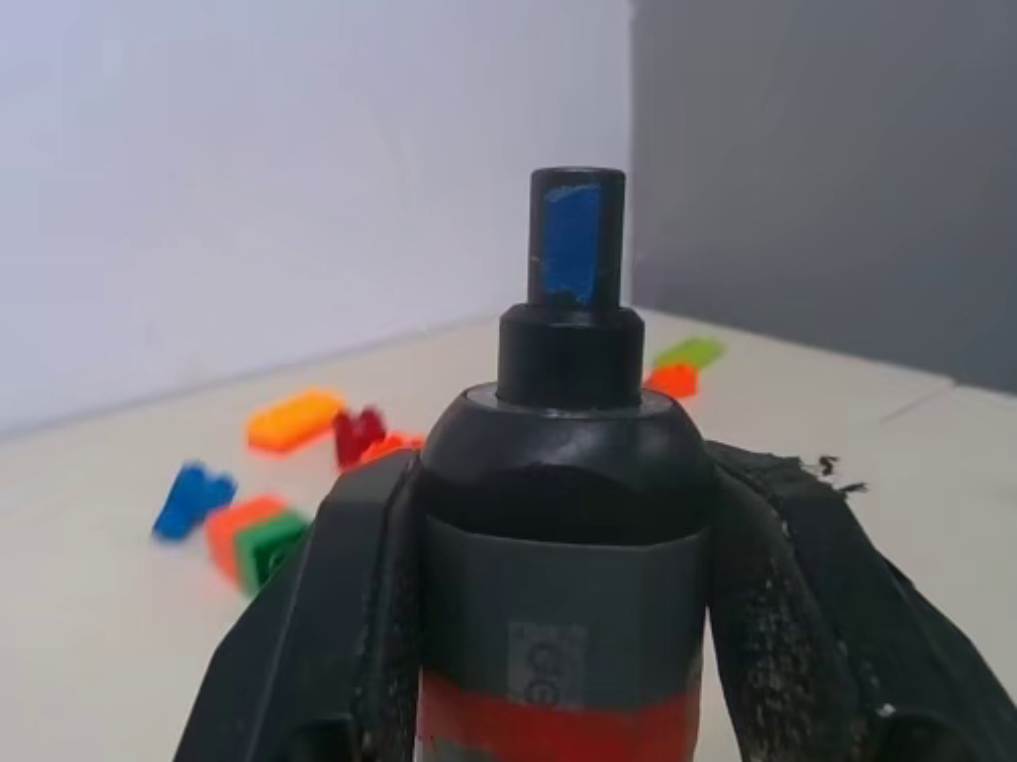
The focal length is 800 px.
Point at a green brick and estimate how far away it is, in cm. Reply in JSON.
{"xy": [269, 542], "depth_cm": 35.1}
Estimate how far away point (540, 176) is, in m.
0.084
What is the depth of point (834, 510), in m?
0.075
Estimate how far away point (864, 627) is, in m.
0.063
